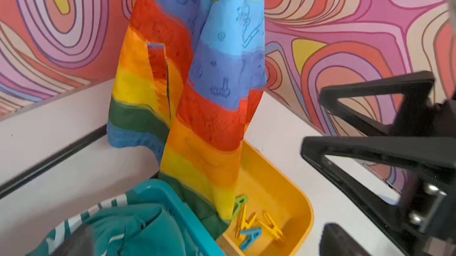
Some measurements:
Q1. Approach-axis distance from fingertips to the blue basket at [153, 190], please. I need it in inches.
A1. around 10 in

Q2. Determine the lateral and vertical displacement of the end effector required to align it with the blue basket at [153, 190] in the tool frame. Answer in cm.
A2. left: 8 cm, down: 23 cm

